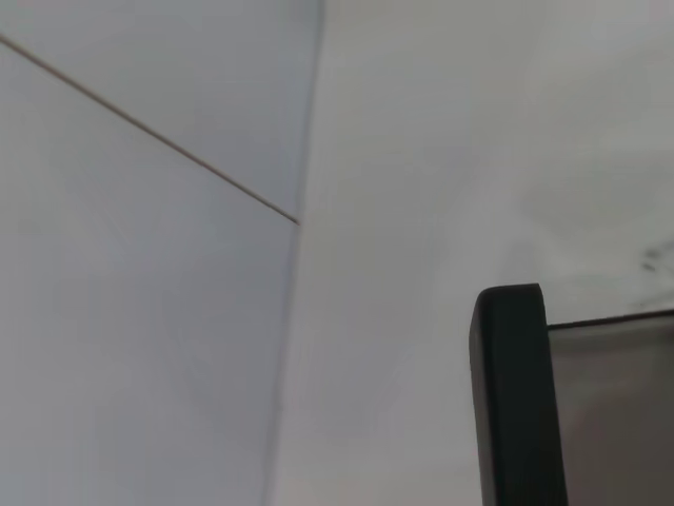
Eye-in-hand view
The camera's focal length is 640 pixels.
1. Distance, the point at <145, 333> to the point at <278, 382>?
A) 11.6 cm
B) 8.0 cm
A
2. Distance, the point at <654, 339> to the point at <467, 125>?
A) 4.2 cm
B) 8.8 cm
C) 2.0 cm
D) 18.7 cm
D
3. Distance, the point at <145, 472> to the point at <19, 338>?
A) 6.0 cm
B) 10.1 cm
B
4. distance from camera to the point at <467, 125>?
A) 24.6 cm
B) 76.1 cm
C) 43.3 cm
C
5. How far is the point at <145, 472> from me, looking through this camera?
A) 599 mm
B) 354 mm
B
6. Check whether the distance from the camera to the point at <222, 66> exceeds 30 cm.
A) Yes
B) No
A
